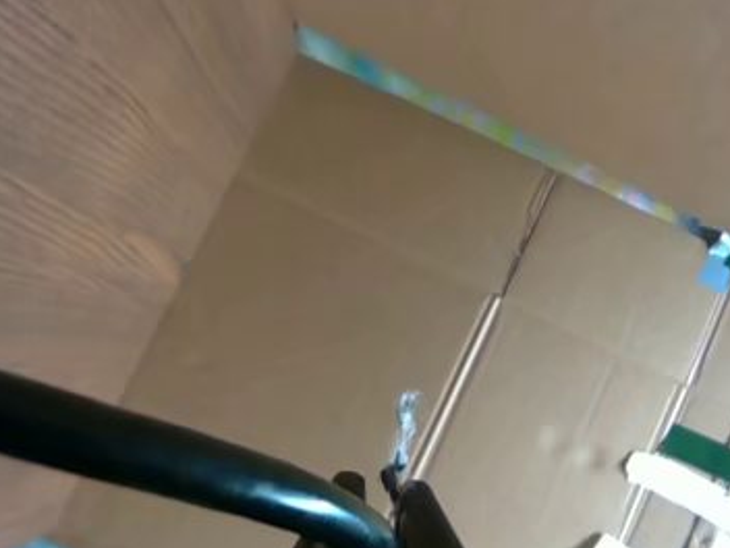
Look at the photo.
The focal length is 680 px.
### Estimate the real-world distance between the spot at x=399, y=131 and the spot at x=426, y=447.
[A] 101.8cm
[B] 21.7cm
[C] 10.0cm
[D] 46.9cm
[D]

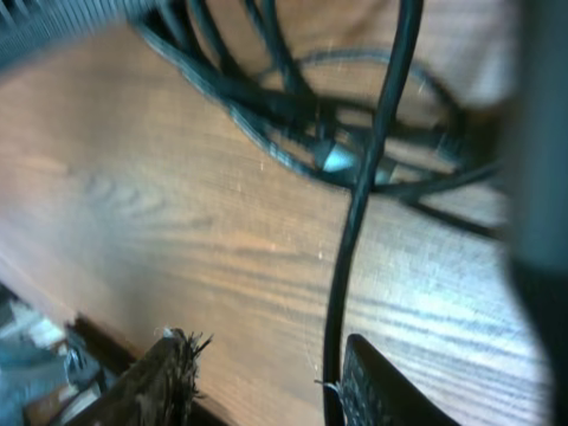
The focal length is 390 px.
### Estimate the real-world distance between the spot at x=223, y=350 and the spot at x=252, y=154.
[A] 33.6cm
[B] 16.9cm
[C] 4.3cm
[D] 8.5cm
[B]

